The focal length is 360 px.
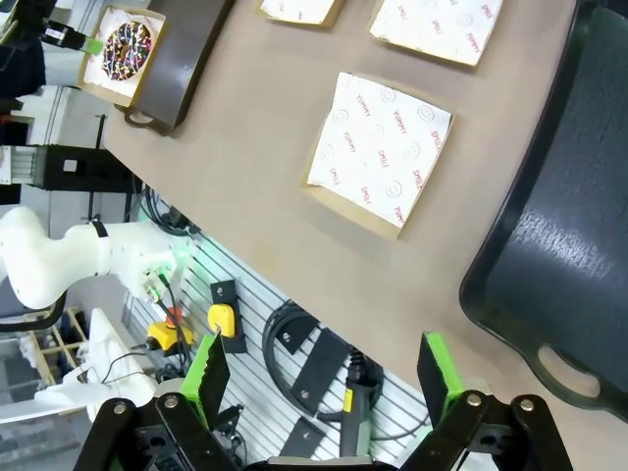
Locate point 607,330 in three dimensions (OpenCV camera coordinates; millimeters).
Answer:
(278, 82, 249)

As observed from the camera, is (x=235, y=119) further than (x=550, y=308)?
Yes

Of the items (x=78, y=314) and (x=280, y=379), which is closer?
(x=280, y=379)

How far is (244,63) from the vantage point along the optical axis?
472 millimetres

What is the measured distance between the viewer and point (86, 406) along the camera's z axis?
65.5cm

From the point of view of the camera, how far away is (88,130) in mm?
2609

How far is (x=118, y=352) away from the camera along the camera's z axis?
0.86 metres

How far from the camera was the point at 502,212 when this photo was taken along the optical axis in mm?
283

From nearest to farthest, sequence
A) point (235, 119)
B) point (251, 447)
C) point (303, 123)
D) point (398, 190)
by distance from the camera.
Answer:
1. point (398, 190)
2. point (303, 123)
3. point (235, 119)
4. point (251, 447)

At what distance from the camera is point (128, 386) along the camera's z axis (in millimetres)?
820

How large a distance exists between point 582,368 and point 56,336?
346.1 cm

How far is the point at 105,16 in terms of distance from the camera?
0.41 metres

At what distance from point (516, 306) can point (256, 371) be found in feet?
1.71

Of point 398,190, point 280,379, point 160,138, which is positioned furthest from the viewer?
point 280,379

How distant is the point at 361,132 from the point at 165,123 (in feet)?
1.24

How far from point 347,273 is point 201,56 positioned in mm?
409

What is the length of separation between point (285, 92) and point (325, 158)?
121 mm

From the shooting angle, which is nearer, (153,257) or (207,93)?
(207,93)

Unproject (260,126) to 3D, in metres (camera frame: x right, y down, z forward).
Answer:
(-0.074, -0.159, 0.459)

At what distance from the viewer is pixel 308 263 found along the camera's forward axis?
0.43 meters

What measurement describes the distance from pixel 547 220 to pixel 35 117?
4.13 metres

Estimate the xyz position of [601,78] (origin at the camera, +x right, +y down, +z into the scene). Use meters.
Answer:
(0.277, -0.161, 0.235)

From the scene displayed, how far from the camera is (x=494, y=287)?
12.29 inches
